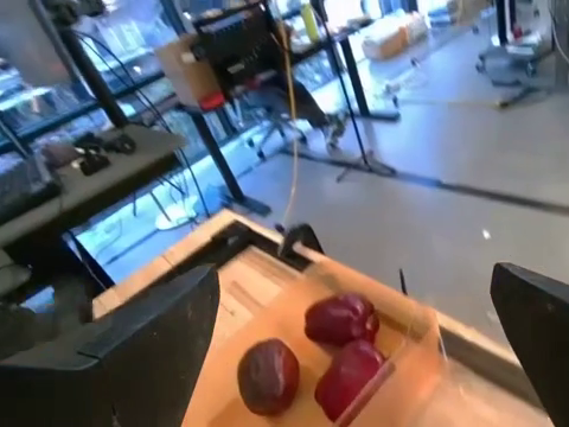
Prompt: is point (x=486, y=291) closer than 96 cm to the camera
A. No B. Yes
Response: A

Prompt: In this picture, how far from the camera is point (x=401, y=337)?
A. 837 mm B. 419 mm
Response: B

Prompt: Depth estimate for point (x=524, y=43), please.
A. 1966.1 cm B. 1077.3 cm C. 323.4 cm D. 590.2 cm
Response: C

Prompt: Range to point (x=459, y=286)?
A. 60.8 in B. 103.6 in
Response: A

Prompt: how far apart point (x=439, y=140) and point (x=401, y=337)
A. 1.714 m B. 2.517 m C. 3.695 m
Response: B

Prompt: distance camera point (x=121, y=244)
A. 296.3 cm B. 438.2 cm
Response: A

